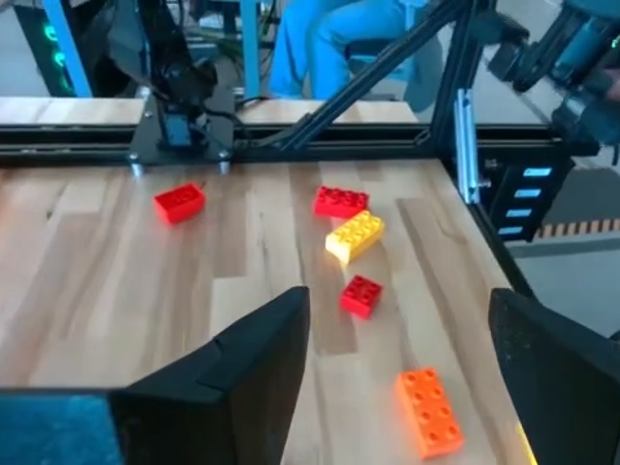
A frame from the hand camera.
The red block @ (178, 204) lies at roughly 47.2 cm from the camera.
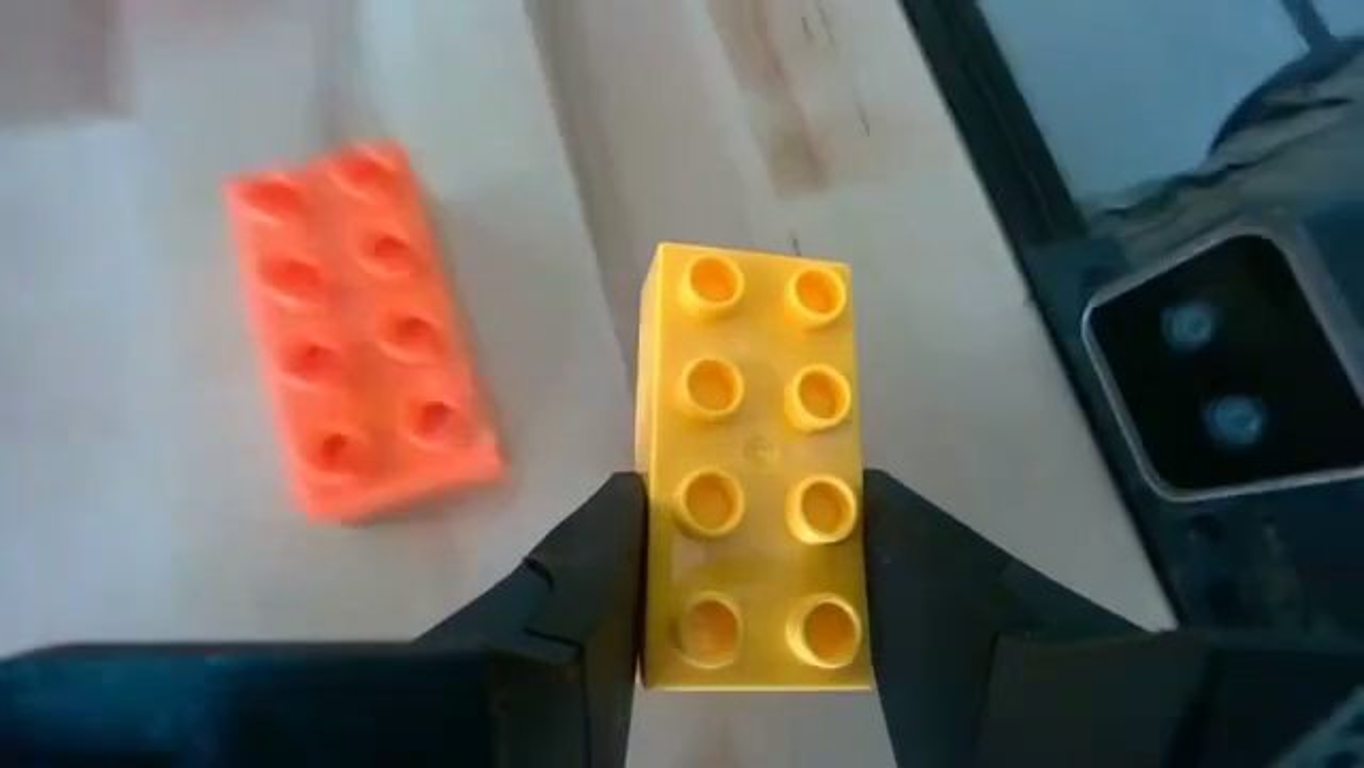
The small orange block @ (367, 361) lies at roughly 11.6 cm from the camera.
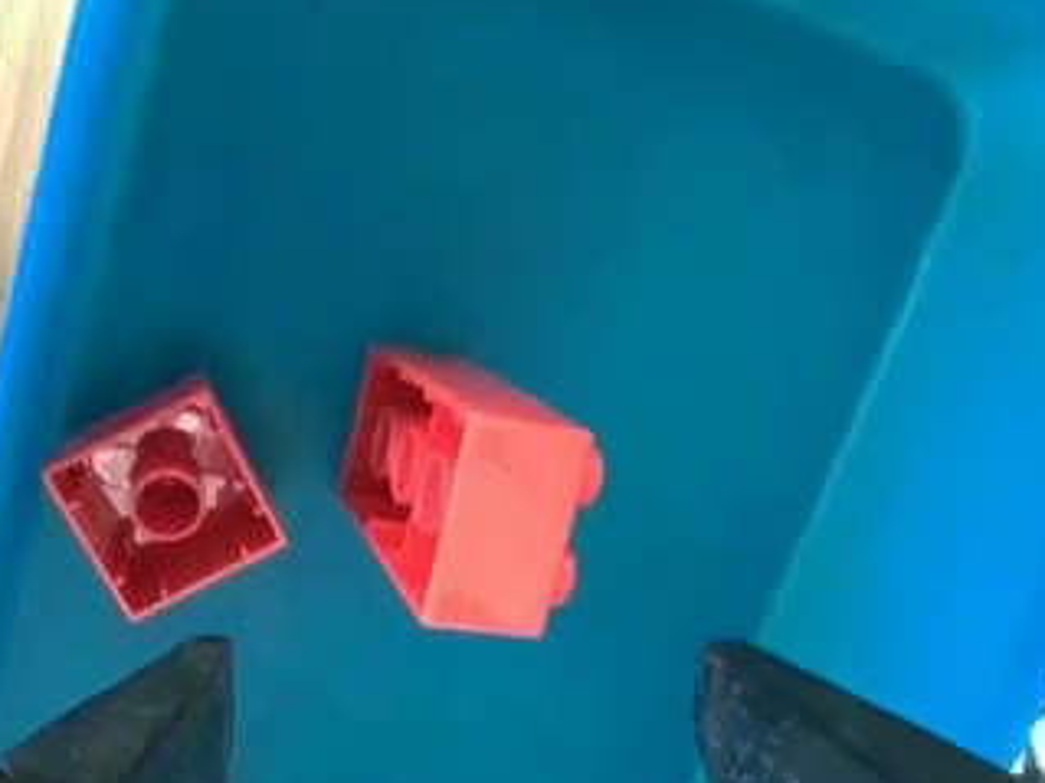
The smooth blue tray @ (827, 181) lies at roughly 22.0 cm from the camera.
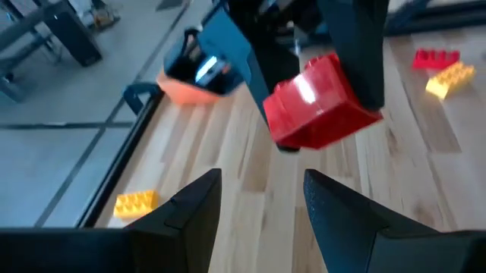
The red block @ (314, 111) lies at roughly 8.0 cm from the camera.
